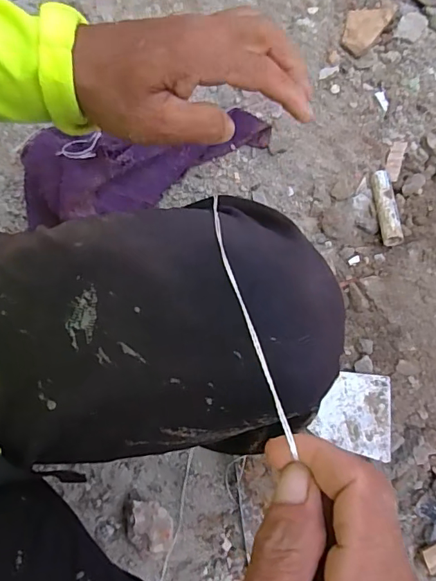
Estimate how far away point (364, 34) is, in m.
0.721
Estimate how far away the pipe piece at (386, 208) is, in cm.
63.6
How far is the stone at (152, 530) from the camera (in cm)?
55.7
